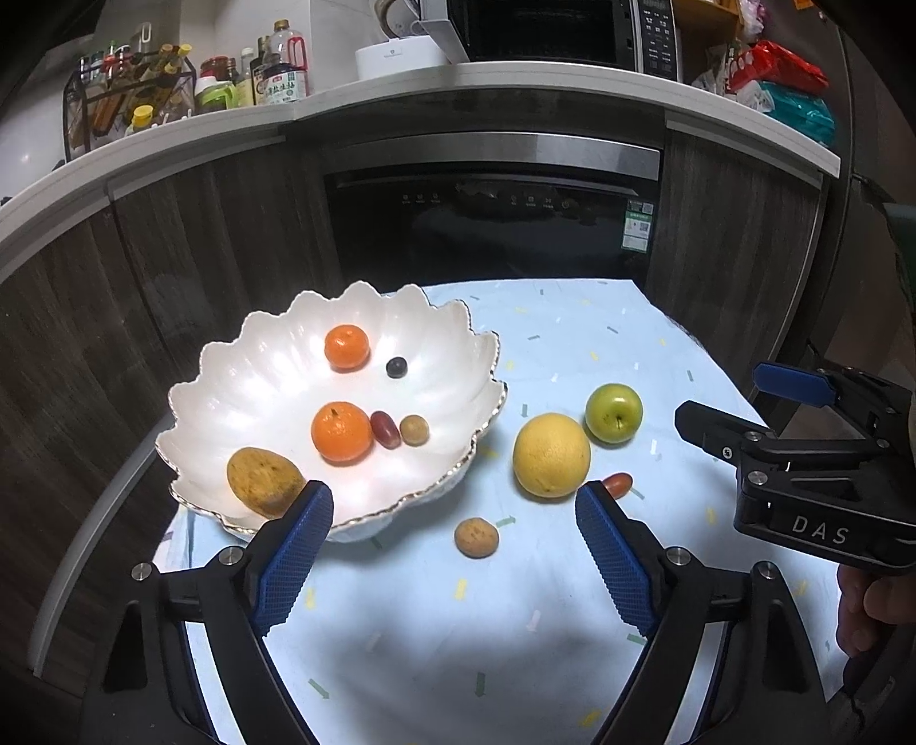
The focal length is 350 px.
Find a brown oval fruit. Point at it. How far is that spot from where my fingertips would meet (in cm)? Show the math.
Where the fingertips would meet: at (452, 482), depth ≈ 13.1 cm
Brown oval fruit: at (386, 433), depth ≈ 26.3 cm
Ahead = object depth - fingertip depth = 26.3 - 13.1 = 13.2 cm
Right of the fingertips ≈ -5.0 cm
Down from the fingertips ≈ -0.2 cm
Straight-line distance = √(ahead² + right² + down²) = √(13.2² + (-5.0)² + (-0.2)²) = 14.1 cm
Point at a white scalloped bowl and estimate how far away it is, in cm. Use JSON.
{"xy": [259, 389], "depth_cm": 30.9}
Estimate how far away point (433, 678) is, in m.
0.147
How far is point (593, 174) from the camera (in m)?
0.428
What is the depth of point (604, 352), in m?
0.358
